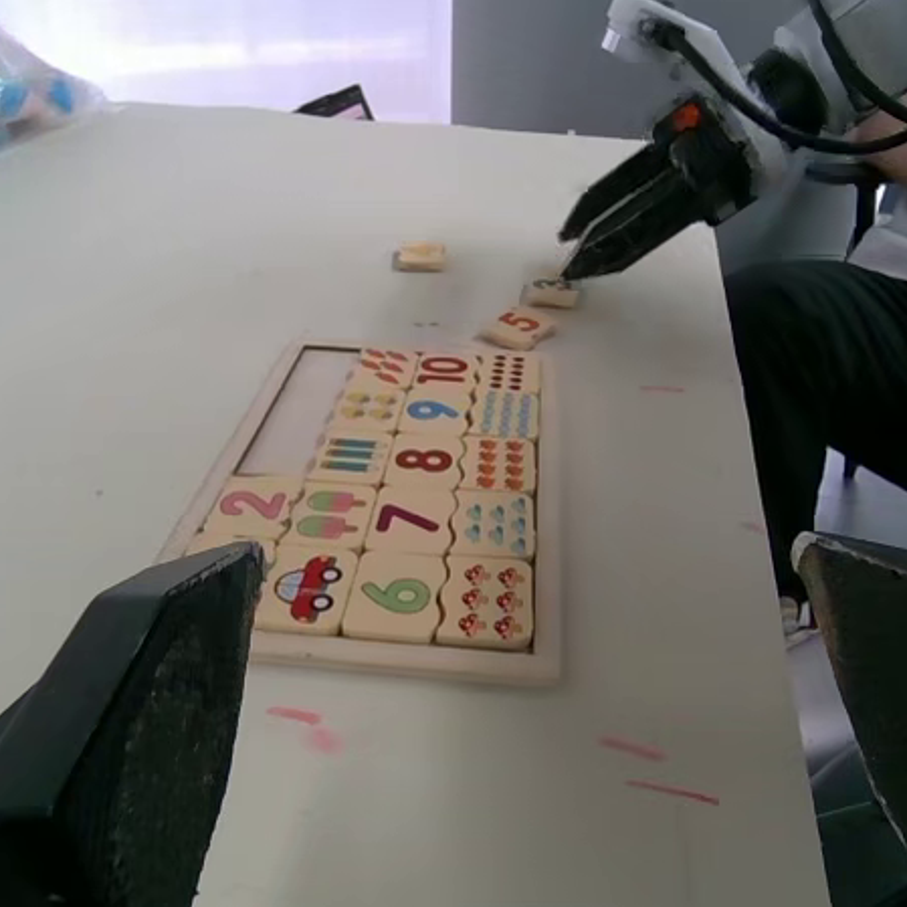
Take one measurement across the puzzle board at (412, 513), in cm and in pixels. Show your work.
Actual size ≈ 12.9 cm
Edges: (192, 504), (558, 519)
Size in the image = √((558 - 192)² + (519 - 504)²) = 366 px
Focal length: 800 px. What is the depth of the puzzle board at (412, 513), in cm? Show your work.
Distance from the camera = focal length · actual size / size in the image = 800 · 12.9 / 366 = 28.2 cm
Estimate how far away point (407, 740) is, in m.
0.207
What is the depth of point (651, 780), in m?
0.200
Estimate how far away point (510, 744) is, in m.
0.207
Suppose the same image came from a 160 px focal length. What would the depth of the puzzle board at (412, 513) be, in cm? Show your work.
Distance from the camera = focal length · actual size / size in the image = 160 · 12.9 / 366 = 5.6 cm
